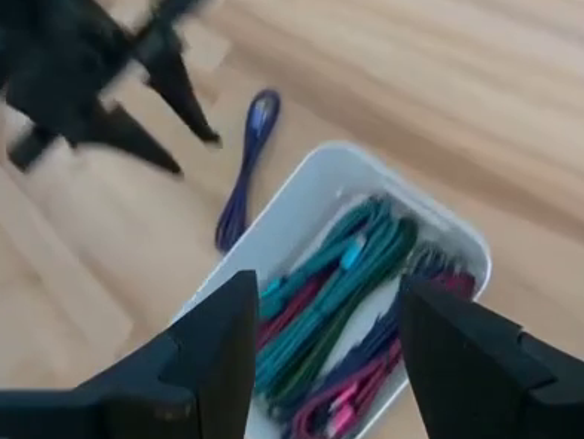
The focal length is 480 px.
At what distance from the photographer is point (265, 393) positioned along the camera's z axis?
14.34 inches

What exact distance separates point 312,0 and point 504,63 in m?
0.19

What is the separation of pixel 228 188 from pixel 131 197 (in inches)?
4.50

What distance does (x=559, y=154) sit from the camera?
13.77 inches

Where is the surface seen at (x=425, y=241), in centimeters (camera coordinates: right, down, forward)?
(9.8, 1.6, 35.7)

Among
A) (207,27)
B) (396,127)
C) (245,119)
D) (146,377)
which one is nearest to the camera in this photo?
(146,377)

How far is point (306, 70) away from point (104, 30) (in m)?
0.20

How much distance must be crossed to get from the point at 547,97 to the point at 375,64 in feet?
0.46

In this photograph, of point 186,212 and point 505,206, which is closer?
point 505,206

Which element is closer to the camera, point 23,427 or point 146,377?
point 23,427

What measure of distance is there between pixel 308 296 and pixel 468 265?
119 mm

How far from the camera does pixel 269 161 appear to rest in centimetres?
43.7

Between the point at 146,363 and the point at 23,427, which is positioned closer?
the point at 23,427

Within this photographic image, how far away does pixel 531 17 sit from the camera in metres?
0.39

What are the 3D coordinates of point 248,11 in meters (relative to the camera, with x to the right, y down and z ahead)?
(-0.045, -0.217, 0.497)

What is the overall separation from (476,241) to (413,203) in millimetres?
57

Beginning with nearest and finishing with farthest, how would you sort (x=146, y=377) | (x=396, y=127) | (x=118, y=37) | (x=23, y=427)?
(x=23, y=427), (x=146, y=377), (x=118, y=37), (x=396, y=127)

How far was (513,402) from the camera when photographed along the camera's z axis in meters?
0.06

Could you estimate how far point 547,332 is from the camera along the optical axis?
0.32 metres

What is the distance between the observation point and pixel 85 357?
46.0cm

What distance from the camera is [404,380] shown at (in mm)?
335

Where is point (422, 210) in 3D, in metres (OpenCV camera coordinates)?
(0.092, -0.006, 0.341)

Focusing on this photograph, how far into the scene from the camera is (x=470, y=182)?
0.37 m
